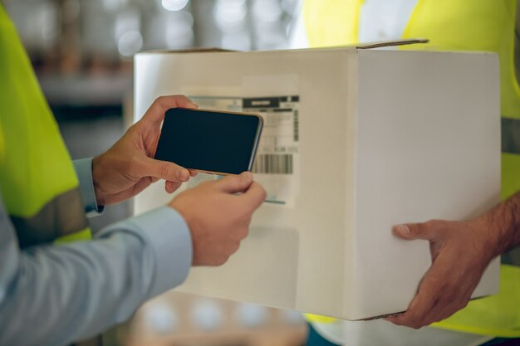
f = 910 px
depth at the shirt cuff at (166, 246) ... 47.0 inches.
